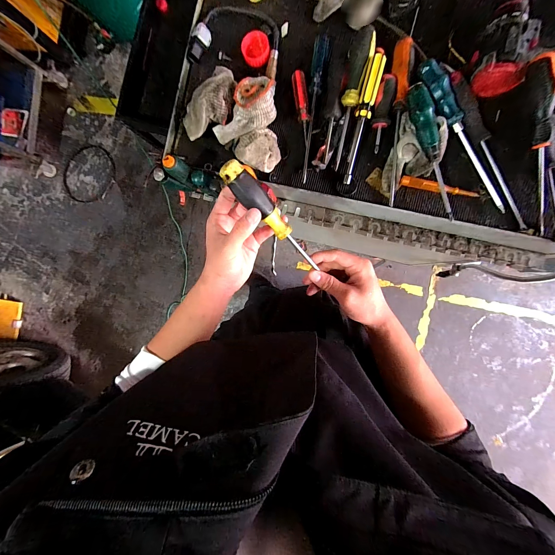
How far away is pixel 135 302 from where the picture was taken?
1597 mm

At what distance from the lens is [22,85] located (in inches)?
59.38

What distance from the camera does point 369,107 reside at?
39.3cm

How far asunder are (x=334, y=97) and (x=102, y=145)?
5.902 ft

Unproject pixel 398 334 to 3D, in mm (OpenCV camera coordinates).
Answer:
(163, 77, 351)

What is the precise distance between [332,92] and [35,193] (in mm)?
2169

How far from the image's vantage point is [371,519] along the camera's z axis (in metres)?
0.147

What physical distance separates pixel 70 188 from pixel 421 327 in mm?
2250

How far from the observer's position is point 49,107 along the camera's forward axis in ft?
5.364

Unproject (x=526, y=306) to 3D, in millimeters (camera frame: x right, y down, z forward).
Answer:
(1220, 142, 1271)

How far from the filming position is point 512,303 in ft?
4.188

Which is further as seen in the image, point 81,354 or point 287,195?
point 81,354

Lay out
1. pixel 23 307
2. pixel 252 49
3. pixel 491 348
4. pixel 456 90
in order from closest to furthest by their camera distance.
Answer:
pixel 456 90
pixel 252 49
pixel 491 348
pixel 23 307

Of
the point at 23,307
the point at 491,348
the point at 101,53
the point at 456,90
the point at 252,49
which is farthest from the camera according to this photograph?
the point at 23,307

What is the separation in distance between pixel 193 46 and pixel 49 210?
184.5 cm

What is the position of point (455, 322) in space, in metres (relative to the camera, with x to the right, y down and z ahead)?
(0.911, 0.229, 1.327)

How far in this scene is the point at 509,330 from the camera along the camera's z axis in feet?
4.246

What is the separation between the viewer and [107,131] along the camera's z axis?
1.638m

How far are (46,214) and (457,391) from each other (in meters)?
2.660

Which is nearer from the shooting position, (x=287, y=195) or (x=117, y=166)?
(x=287, y=195)

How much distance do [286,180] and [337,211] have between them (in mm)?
118

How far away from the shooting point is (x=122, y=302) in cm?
162.1

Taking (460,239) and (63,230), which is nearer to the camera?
(460,239)
